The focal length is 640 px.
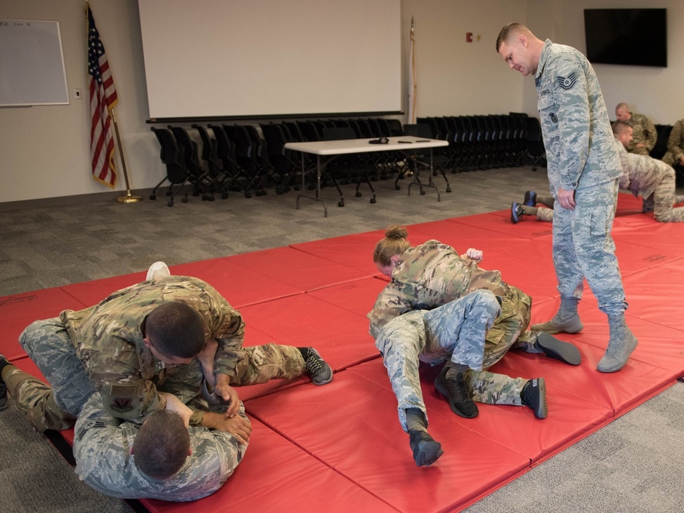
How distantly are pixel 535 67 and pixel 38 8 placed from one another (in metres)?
6.49

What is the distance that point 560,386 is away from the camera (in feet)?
10.5

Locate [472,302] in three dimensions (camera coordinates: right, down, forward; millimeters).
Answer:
(570, 203, 2803)

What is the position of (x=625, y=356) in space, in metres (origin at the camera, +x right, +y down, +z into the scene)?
(1.48, 0.52, 3.35)

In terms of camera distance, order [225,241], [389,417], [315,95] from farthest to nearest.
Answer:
[315,95], [225,241], [389,417]

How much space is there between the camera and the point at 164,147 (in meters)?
8.02

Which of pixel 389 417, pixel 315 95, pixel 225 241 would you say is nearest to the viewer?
pixel 389 417

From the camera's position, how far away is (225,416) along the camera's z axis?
2.62 metres

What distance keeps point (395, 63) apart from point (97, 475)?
9056 mm

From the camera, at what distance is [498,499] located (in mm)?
2426

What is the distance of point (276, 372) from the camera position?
311 centimetres

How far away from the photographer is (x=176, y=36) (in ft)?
27.1

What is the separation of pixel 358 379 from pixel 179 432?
133 cm

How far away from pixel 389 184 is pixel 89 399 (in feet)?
24.9

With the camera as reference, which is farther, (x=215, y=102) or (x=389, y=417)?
(x=215, y=102)

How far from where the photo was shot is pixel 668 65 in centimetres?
981

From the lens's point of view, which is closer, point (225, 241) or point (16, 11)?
point (225, 241)

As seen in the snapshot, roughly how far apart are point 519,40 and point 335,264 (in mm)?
2531

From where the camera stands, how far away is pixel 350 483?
2.47m

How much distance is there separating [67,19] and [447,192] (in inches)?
209

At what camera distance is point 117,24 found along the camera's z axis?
319 inches

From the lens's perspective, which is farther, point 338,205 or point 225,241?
point 338,205

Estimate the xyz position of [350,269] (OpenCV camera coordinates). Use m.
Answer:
(0.07, 0.10, 5.16)
